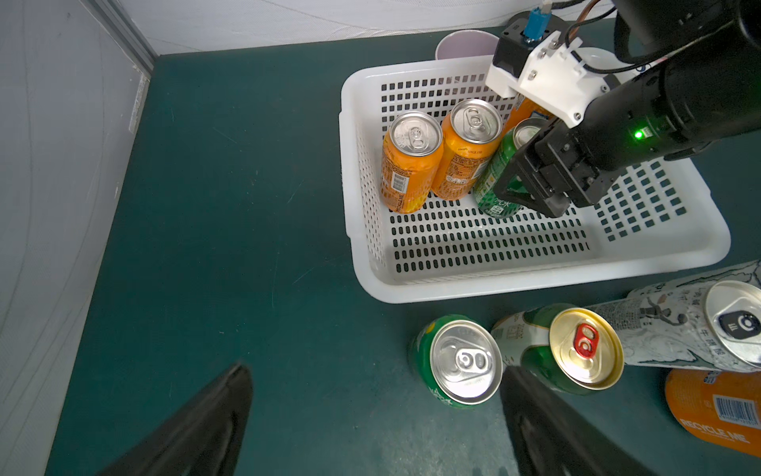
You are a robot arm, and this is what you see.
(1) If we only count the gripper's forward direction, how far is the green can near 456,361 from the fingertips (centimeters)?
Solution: 7.5 cm
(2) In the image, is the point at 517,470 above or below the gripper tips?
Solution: Below
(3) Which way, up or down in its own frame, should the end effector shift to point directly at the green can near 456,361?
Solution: Down
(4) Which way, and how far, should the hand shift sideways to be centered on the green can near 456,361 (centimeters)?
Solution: Right by 6.0 cm
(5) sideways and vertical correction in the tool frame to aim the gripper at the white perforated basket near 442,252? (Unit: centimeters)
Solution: Right by 8.6 cm, then down by 9.2 cm
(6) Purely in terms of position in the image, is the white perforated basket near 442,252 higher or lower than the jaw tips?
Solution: Higher
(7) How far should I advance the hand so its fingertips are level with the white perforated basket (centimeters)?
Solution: 23.5 cm
